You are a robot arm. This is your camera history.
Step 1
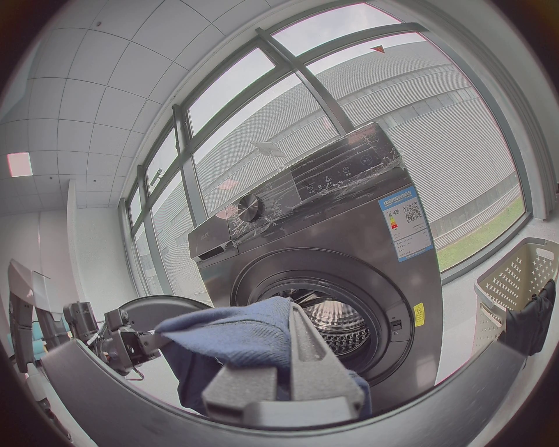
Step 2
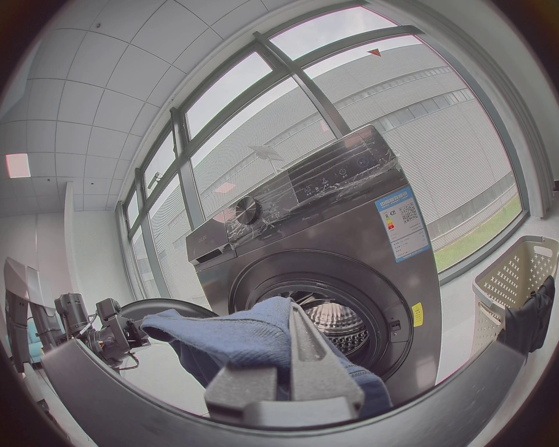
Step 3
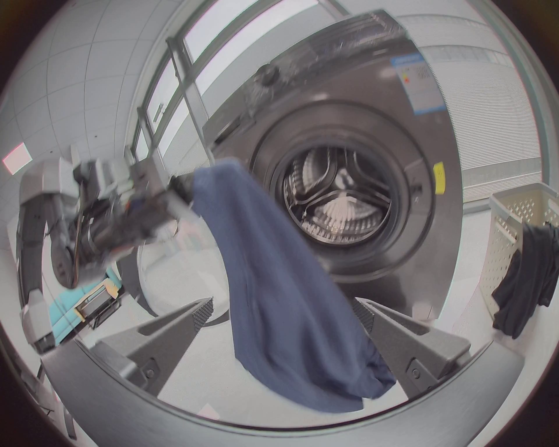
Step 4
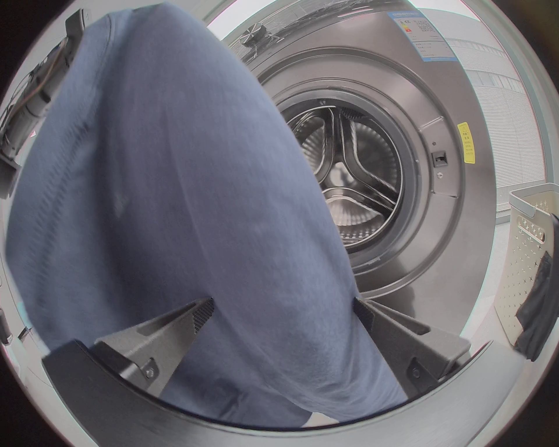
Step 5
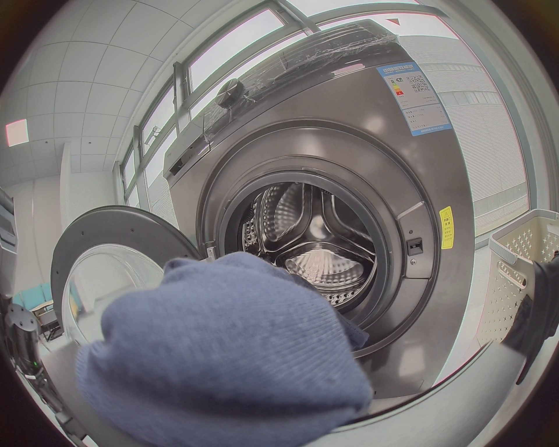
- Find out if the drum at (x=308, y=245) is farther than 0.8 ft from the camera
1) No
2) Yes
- 2)
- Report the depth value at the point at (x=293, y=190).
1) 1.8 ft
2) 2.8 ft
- 1)
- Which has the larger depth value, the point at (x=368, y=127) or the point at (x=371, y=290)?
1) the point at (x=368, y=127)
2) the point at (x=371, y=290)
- 2)
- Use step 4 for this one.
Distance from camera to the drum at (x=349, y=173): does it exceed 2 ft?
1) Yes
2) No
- 2)
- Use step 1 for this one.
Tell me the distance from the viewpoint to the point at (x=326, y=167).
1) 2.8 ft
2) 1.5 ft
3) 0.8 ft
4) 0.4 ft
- 3)
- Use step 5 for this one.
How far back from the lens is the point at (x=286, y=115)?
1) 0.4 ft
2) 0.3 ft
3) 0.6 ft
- 3)
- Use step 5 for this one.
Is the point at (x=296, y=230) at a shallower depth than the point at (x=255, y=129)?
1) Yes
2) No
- 2)
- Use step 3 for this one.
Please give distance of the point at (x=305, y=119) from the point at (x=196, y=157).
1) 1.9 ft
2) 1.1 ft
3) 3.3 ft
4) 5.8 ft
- 4)
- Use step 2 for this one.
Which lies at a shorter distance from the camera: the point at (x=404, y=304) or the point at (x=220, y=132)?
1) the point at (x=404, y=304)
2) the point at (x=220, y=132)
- 1)
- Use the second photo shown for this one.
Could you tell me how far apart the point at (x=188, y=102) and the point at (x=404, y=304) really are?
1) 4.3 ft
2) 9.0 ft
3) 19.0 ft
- 2)
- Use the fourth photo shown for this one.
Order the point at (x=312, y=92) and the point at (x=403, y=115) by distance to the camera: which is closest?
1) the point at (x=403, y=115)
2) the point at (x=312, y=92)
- 1)
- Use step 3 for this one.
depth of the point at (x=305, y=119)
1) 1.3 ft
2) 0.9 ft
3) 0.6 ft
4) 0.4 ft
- 2)
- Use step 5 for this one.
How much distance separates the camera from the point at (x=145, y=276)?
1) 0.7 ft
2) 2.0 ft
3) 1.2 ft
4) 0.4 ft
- 1)
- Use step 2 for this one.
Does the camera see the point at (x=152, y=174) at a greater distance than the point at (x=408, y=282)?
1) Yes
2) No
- 1)
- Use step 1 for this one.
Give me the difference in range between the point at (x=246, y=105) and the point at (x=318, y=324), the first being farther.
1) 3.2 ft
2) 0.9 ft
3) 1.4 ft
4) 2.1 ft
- 4)
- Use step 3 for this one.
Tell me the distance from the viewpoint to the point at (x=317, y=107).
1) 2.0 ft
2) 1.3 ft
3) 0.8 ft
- 3)
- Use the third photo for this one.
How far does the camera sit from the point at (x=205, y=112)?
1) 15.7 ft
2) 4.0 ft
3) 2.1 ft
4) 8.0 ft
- 2)
